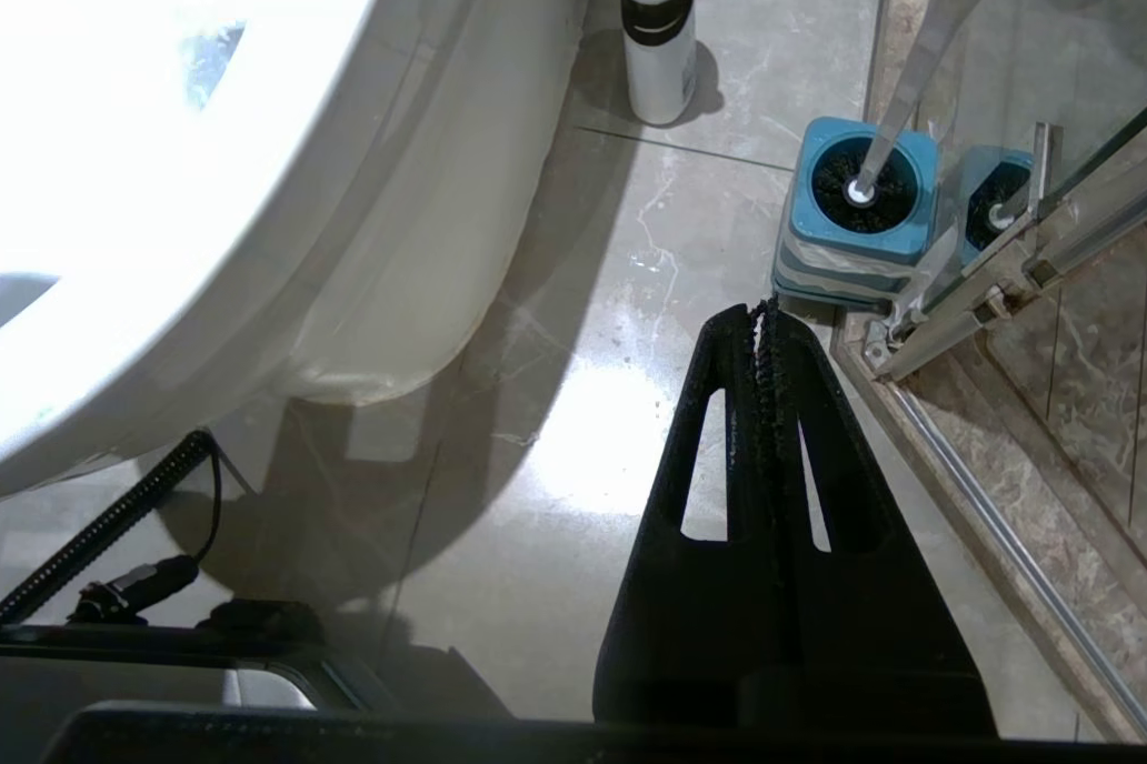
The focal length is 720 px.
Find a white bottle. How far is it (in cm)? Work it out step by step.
Position in the image: (648, 57)
Edges: (624, 44), (695, 44)
Apparent span = 695 − 624 = 71 px
True span ≈ 6.0 cm
Distance from the camera = focal length × true span ÷ apparent span = 720 × 6.0 ÷ 71 = 60.8 cm
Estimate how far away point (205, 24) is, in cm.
48.7
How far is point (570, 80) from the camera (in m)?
0.712
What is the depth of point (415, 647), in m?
0.608
